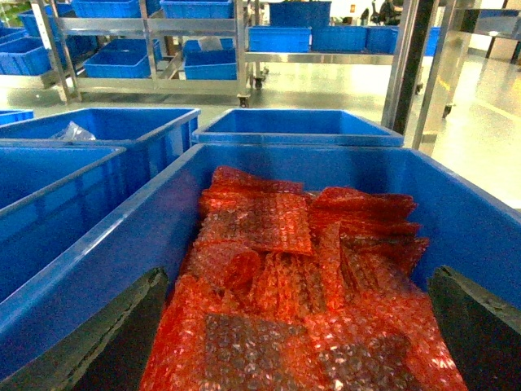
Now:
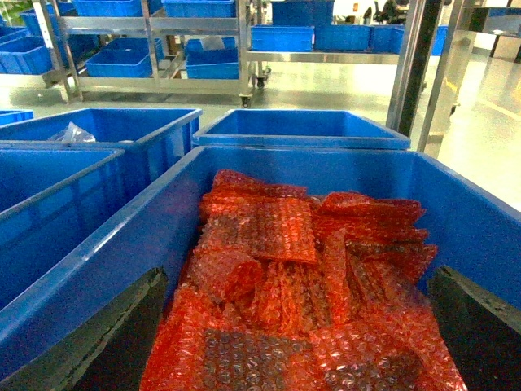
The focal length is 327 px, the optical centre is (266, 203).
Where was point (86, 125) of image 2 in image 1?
[86, 124]
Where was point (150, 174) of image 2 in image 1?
[150, 171]
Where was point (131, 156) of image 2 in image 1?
[132, 154]
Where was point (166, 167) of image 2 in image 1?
[166, 164]
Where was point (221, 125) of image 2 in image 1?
[219, 123]
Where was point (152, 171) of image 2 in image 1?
[152, 168]
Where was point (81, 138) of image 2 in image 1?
[82, 137]
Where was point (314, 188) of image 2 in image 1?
[310, 184]
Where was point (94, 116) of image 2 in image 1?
[93, 115]
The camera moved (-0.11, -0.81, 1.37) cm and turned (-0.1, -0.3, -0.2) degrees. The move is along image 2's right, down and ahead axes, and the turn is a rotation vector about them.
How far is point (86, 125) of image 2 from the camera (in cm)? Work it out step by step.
In image 1: (86, 124)
Lens distortion: small
Without the rotation = (86, 124) rotated by (0.1, 0.3, 0.2) degrees = (88, 123)
Disparity in x = 88 - 86 = 2 px, too small to triangulate
Depth by eye: about 91.8 cm
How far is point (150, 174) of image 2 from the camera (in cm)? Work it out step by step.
In image 1: (150, 171)
Lens distortion: small
Without the rotation = (150, 171) rotated by (0.1, 0.3, 0.2) degrees = (152, 170)
Disparity in y = 170 - 174 = -4 px, too small to triangulate
Depth by eye: about 57.8 cm
